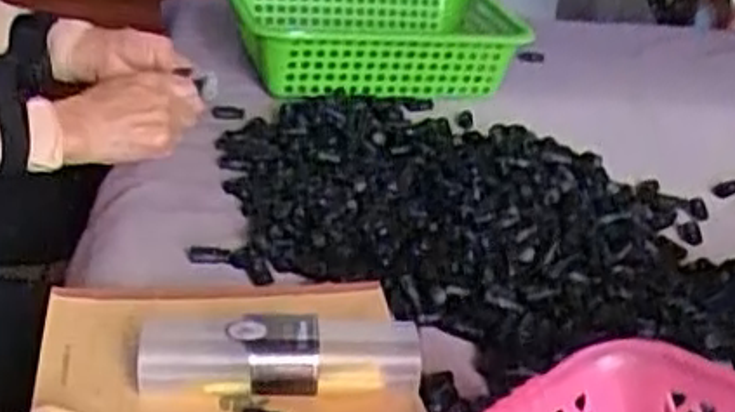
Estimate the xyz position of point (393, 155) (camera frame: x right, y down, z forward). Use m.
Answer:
(0.022, -0.043, 0.847)

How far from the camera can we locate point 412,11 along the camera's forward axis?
112.6 cm

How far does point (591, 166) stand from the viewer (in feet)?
2.797

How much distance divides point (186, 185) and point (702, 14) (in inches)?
35.20

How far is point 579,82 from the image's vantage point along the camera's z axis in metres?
1.170

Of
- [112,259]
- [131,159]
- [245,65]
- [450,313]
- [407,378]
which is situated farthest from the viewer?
[245,65]

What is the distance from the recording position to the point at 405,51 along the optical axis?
956 mm

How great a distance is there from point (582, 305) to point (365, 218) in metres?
0.171

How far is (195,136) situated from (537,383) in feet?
1.653

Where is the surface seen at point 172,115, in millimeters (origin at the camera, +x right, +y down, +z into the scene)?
(-162, -75, 824)

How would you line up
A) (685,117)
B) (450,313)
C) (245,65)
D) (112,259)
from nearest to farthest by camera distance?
(450,313)
(112,259)
(245,65)
(685,117)

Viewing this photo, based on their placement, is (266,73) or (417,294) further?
(266,73)

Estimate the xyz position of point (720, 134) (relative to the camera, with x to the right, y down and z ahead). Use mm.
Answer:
(407, -82, 1142)

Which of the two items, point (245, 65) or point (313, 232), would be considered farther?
point (245, 65)

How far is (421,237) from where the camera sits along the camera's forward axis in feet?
2.349

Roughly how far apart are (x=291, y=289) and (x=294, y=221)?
85mm

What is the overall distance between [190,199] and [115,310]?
0.184m

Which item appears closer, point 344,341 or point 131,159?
point 344,341

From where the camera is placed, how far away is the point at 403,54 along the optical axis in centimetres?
96.6

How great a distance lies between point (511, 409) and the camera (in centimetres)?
42.4

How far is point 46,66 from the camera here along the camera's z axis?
976 mm

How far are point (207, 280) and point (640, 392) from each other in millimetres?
335

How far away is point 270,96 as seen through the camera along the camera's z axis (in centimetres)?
99.1
